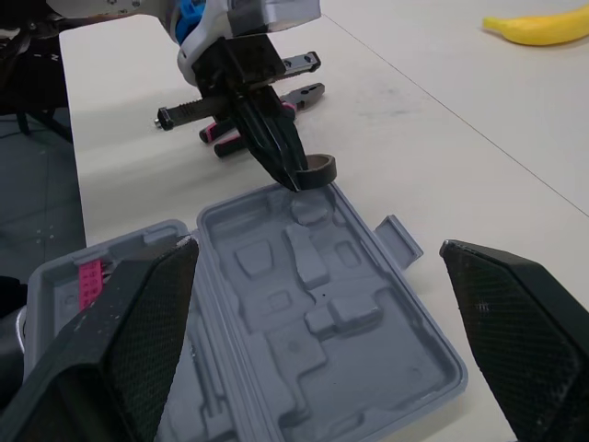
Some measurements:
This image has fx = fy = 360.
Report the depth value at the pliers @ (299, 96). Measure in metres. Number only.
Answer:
0.391
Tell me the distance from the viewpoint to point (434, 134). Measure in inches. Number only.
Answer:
14.2
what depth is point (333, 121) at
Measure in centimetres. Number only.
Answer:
38.3
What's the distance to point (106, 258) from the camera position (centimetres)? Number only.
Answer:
27.5
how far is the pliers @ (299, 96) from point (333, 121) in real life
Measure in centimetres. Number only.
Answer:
4.7
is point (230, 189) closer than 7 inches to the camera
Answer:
No
